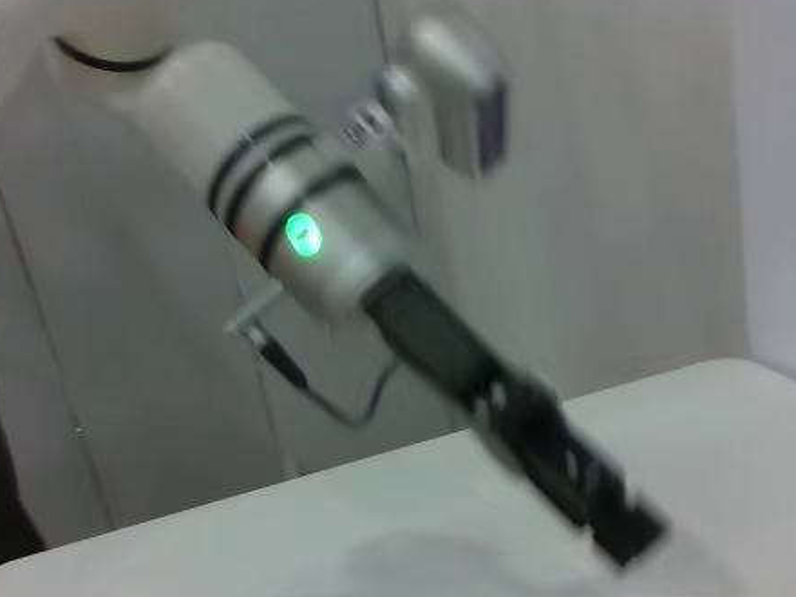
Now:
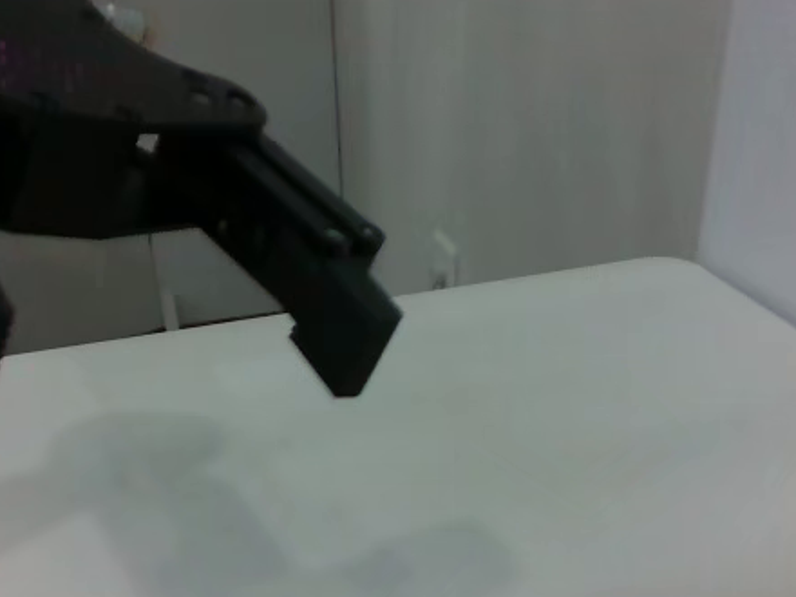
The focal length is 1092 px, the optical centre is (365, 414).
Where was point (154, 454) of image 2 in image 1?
[312, 564]
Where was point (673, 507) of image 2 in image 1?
[742, 553]
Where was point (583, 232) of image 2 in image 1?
[660, 349]
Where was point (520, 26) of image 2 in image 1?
[576, 182]
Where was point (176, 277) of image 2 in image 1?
[299, 443]
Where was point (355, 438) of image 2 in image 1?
[472, 532]
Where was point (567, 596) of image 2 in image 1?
out of view
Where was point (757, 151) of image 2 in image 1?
[781, 259]
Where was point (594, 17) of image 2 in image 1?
[637, 166]
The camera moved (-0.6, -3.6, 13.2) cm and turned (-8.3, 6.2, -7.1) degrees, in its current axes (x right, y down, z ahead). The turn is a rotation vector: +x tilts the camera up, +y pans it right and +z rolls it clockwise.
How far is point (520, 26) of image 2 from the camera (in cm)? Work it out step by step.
Same point in image 1: (576, 182)
Lens distortion: small
Corrected for the turn = (576, 182) rotated by (8.3, -6.2, 7.1) degrees = (499, 38)
Disparity in x = 499 - 520 = -21 px
Pixels from centre = 499 - 365 = 134 px
Depth = (focal length × move right - pixels from centre × move ahead) / disparity = (1092 × (-0.6) - 134 × 13.2) / (-21) = (-655.2 - 1768.8) / (-21) = -2424 / (-21) = 115.4 cm
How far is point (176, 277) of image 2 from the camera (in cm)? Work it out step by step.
Same point in image 1: (299, 443)
Lens distortion: small
Corrected for the turn = (299, 443) rotated by (8.3, -6.2, 7.1) degrees = (185, 268)
Disparity in x = 185 - 176 = 9 px, too small to triangulate
Estimated depth ≈ 193.6 cm
